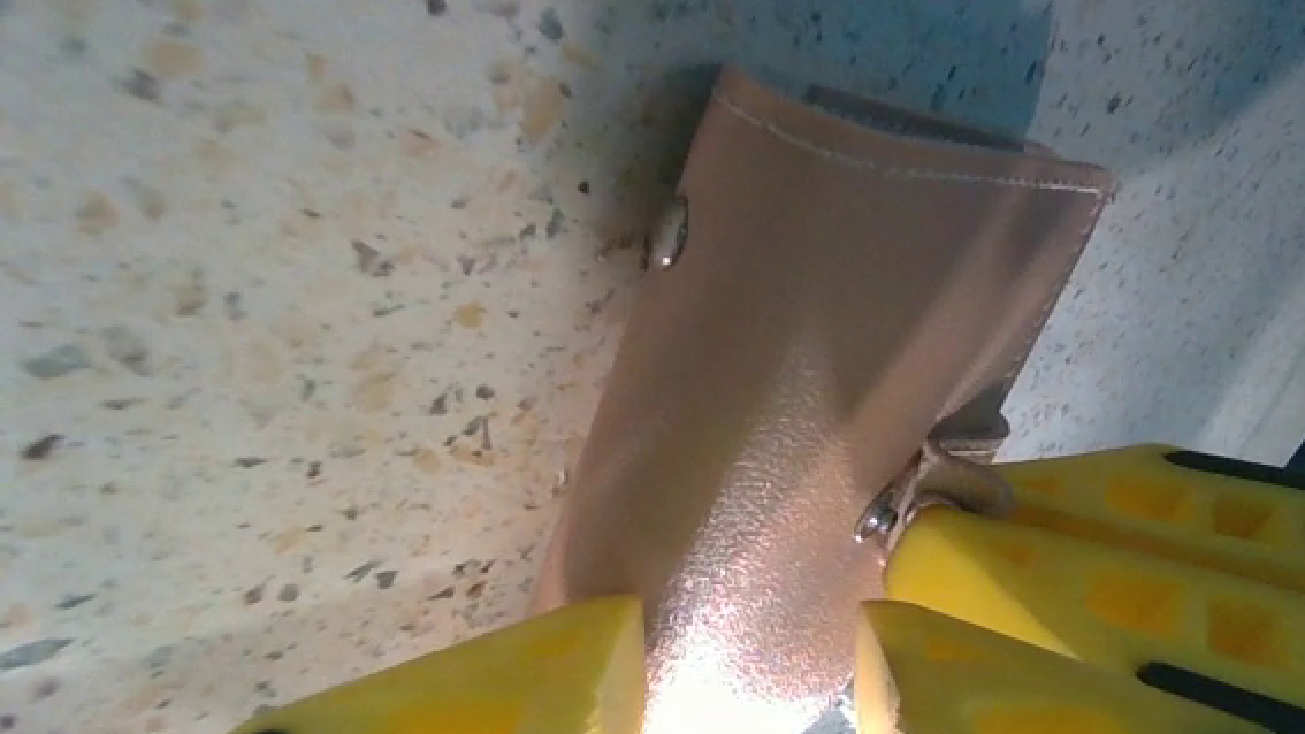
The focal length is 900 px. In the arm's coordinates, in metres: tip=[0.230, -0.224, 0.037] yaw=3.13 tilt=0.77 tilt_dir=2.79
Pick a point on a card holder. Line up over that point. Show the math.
Card holder: pixel (806, 387)
Where the gripper would land: (694, 590)
Offset right in the image ≈ 0.016 m
Offset up in the image ≈ 0.020 m
Image right, in the arm's axes = (cos(yaw), sin(yaw)) = (cos(3.13), sin(3.13)) = (-1.000, 0.012)
Image up, in the arm's axes = (-sin(yaw), cos(yaw)) = (-0.012, -1.000)
Move = offset right · image right + offset up · image up = 0.016 · (-1.000, 0.012) + 0.020 · (-0.012, -1.000) = (-0.016, -0.020) m
New position = tip + move = (0.230, -0.224) + (-0.016, -0.020) = (0.214, -0.244) m
Distance to move = √((-0.016)² + (-0.020)²) = 0.026 m
Already lined up (within 0.02 m)? 0.026 ≥ 0.02, so no
